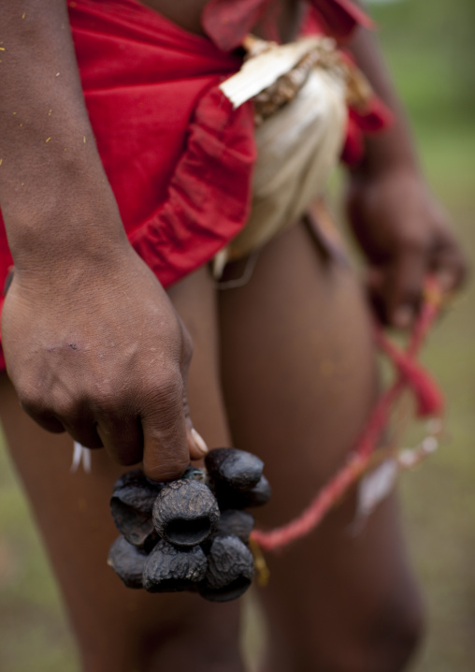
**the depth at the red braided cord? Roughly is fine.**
82 cm

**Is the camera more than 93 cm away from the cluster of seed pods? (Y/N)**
N

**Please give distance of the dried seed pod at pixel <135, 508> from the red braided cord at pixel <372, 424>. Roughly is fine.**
28 cm

